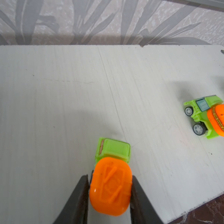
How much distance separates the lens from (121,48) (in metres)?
0.184

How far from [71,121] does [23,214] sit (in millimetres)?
72

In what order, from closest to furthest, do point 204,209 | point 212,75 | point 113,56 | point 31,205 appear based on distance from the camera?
point 31,205 < point 113,56 < point 212,75 < point 204,209

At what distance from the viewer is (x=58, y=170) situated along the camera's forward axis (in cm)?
10.4

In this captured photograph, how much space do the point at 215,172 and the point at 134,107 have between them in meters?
0.107

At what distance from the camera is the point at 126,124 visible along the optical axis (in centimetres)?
13.5

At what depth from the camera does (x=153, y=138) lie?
0.136 metres

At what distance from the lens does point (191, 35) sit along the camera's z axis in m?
0.403

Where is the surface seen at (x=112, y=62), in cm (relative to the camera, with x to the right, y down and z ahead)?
(0.1, -6.2, 16.8)

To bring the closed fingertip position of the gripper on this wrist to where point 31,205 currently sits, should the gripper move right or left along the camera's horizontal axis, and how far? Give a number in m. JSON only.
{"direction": "left", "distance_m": 0.057}

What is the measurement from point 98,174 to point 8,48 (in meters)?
0.163

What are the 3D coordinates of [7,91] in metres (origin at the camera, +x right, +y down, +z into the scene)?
(-0.101, -0.019, 0.121)

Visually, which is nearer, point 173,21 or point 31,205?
point 31,205

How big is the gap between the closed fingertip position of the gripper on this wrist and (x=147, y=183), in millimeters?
42

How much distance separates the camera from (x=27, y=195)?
9.3cm

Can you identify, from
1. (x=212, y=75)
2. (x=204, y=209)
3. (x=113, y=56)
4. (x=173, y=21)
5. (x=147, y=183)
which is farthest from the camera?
(x=204, y=209)

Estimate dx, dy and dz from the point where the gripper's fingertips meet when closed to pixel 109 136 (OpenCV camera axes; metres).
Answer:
(0.000, -0.028, 0.031)

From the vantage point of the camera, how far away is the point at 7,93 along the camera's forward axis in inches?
4.74

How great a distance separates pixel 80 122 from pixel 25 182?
62 mm

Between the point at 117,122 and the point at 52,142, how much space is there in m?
0.066

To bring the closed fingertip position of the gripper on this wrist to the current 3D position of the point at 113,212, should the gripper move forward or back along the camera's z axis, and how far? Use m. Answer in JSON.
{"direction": "back", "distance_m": 0.022}

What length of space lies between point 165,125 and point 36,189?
0.136m

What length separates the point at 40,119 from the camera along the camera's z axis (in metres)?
0.117

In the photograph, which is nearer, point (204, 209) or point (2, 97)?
point (2, 97)

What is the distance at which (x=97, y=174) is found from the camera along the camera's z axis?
7.7cm

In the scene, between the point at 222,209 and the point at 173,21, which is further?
the point at 222,209

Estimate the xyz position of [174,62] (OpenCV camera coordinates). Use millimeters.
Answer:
(99, -72, 198)
